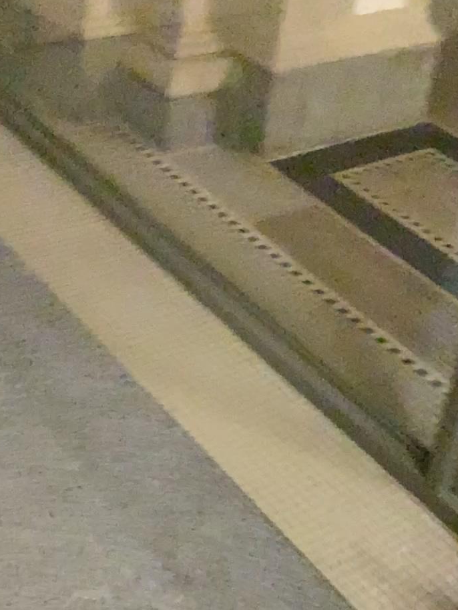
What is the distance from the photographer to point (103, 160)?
2.80 metres

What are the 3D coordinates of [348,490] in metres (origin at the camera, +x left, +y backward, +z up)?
(-0.22, -1.88, -0.33)

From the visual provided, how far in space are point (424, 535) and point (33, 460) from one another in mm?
699

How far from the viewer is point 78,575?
5.42 ft

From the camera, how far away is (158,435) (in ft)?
6.40

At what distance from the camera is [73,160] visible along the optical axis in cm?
279

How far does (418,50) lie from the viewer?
317 cm

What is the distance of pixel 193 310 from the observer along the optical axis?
2.31 meters

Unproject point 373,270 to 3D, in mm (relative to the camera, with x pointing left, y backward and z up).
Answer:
(-342, -2524, 81)

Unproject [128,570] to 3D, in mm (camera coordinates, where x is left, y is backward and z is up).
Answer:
(162, -1671, -426)

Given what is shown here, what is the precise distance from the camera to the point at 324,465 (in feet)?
6.34

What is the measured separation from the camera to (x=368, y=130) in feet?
10.2

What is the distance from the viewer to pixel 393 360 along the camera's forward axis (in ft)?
7.42
